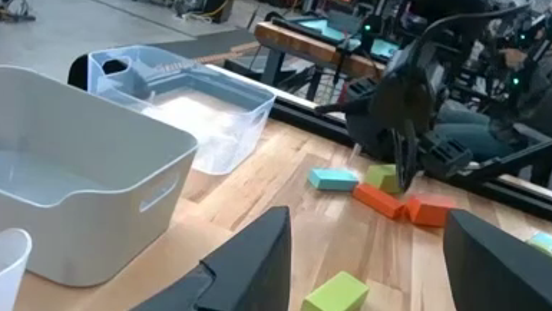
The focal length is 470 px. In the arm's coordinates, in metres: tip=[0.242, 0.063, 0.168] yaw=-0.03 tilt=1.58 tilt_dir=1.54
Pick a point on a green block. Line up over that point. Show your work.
Green block: at (337, 298)
Where the gripper would land: below the image
Offset right in the image: about 0.042 m
Offset up in the image: about 0.204 m
Image right, in the arm's axes = (cos(yaw), sin(yaw)) = (cos(-0.03), sin(-0.03)) = (1.000, -0.030)
Image up, in the arm's axes = (-sin(yaw), cos(yaw)) = (0.030, 1.000)
Move = offset right * image right + offset up * image up = 0.042 * (1.000, -0.030) + 0.204 * (0.030, 1.000) = (0.048, 0.203) m
New position = tip + move = (0.242, 0.063) + (0.048, 0.203) = (0.290, 0.266) m
Length of the move = sqrt(0.048^2 + 0.203^2) = 0.209 m
Lined up before moving (within 0.02 m)? 0.209 >= 0.02, so no
